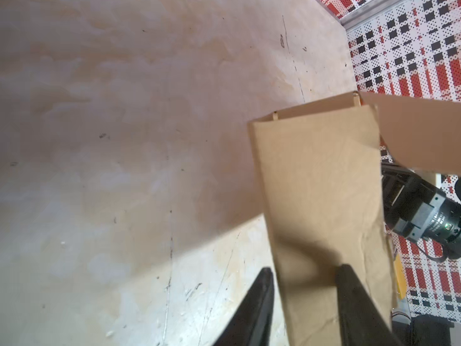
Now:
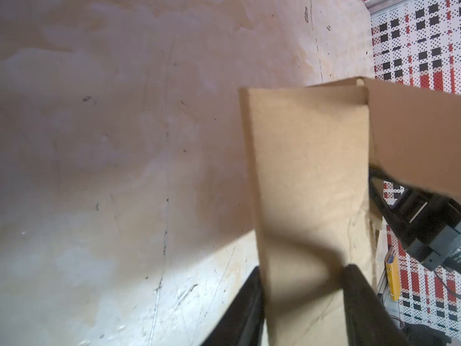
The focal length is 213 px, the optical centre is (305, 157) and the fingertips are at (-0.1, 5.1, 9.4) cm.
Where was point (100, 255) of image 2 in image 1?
[119, 260]
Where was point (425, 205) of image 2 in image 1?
[402, 188]
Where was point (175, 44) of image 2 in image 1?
[168, 83]
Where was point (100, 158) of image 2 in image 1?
[115, 181]
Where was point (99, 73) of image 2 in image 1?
[110, 115]
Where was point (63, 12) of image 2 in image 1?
[82, 72]
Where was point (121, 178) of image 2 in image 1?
[132, 195]
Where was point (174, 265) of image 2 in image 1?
[180, 266]
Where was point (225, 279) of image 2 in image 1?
[226, 278]
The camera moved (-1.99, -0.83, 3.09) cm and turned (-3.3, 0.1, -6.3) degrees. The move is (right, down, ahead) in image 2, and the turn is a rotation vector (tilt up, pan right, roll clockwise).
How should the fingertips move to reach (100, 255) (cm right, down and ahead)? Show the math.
Same point in image 1: (119, 260)
Lens distortion: small
Without the rotation = (119, 260) rotated by (3.3, -0.1, 6.3) degrees = (113, 225)
Parallax in y = 225 - 255 = -30 px
Pixels from centre = 225 - 157 = 68 px
Depth = (focal length · move down - pixels from centre · move ahead) / parallax = (213 · (-0.83) - 68 · 3.09) / (-30) = (-176.79 - 210.12) / (-30) = -386.91 / (-30) = 12.9 cm
Right of the camera ≈ -12.5 cm
Down from the camera ≈ 5.6 cm
Offset = (right, down, depth) - fingertips = (-12.5, 5.6, 12.9) - (-0.1, 5.1, 9.4) = (-12.4, 0.5, 3.5) cm
Between the fingers? no
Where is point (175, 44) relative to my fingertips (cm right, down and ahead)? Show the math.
Same point in image 1: (168, 83)
Lens distortion: small, but non-square pixels can throw off triangulation
Depth by eye ≈ 15.8 cm
Right of the camera ≈ -9.8 cm
Down from the camera ≈ -7.9 cm
Offset = (right, down, depth) - fingertips = (-9.8, -7.9, 15.8) - (-0.1, 5.1, 9.4) = (-9.7, -13.0, 6.4) cm
Between the fingers? no
